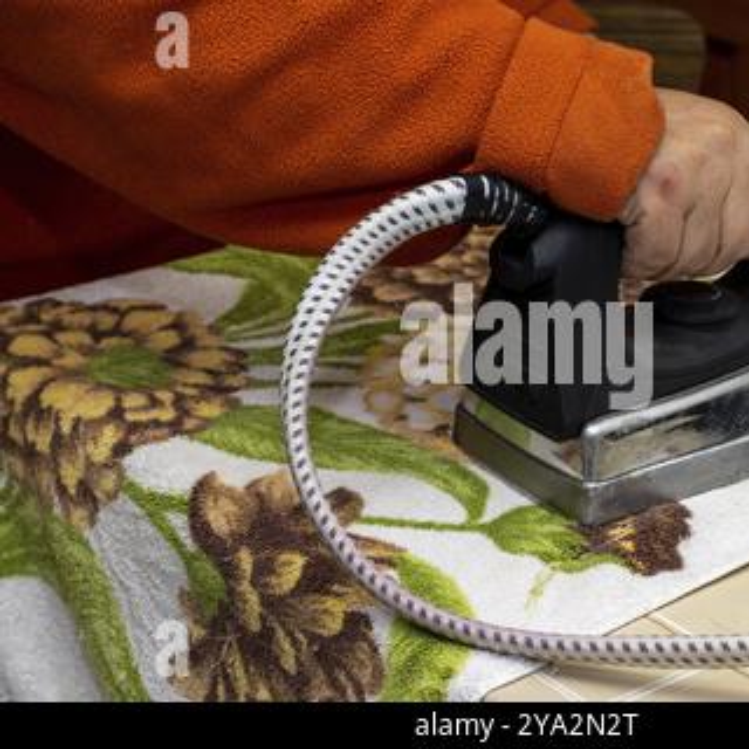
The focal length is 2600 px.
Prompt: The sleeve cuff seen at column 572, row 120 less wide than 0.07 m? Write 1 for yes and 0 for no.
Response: 0

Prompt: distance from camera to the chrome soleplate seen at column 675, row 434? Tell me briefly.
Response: It's roughly 1.33 m from the lens.

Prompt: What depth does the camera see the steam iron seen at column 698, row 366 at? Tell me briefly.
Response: Its depth is about 1.34 m.

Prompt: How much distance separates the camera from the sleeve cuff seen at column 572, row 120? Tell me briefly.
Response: 1.27 m.

